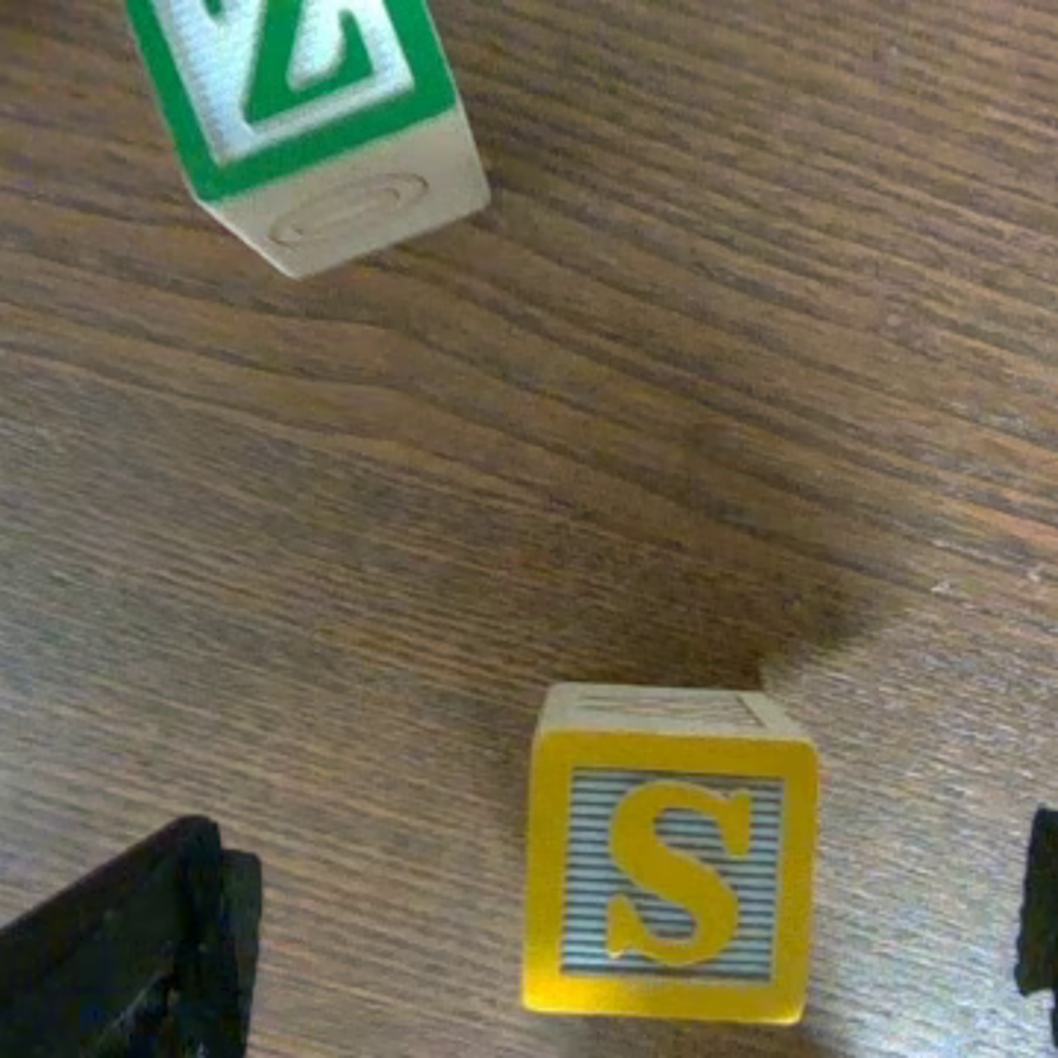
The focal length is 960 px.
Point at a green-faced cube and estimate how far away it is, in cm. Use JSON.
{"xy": [298, 83], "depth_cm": 9.5}
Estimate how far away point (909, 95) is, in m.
0.130
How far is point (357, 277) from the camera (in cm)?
12.9
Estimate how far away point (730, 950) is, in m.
0.094
